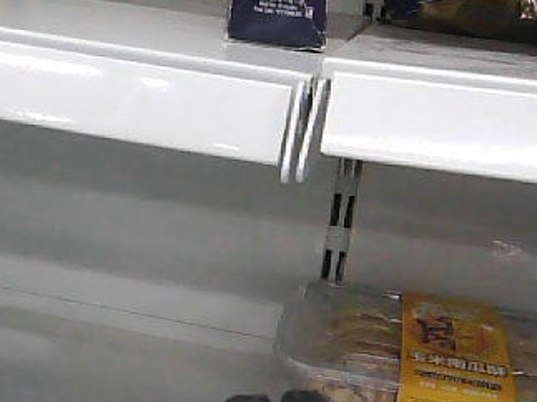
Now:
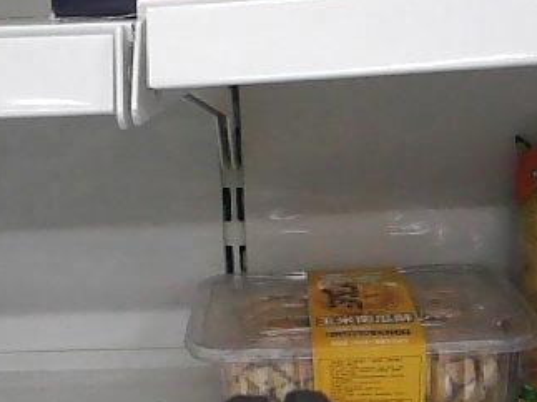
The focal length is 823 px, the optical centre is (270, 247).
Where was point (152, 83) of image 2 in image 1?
[324, 148]
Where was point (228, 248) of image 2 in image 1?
[328, 252]
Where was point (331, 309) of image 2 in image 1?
[423, 344]
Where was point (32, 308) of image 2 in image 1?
[128, 269]
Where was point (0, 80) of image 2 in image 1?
[174, 111]
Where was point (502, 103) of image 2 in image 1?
out of view
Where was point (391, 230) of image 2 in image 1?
[497, 268]
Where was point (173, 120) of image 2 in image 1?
hidden
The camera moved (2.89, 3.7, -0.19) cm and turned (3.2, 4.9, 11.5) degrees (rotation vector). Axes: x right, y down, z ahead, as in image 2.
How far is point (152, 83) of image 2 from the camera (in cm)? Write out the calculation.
Same point in image 1: (324, 148)
Lens distortion: small
Without the rotation = (324, 148) rotated by (-3.2, -4.9, -11.5) degrees = (238, 192)
Disparity in y = 192 - 83 = 109 px
Pixels from centre = 192 - 247 = -55 px
Depth = (focal length × move down - pixels from centre × move ahead) / disparity = (823 × 3.7 - (-55) × (-0.19)) / 109 = (3045.1 - 10.45) / 109 = 3034.65 / 109 = 27.8 cm
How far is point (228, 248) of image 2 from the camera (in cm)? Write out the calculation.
Same point in image 1: (328, 252)
Lens distortion: small
Without the rotation = (328, 252) rotated by (-3.2, -4.9, -11.5) degrees = (262, 293)
Disparity in y = 293 - 248 = 45 px
Pixels from centre = 293 - 247 = 46 px
Depth = (focal length × move down - pixels from centre × move ahead) / disparity = (823 × 3.7 - 46 × (-0.19)) / 45 = (3045.1 - (-8.74)) / 45 = 3053.84 / 45 = 67.9 cm
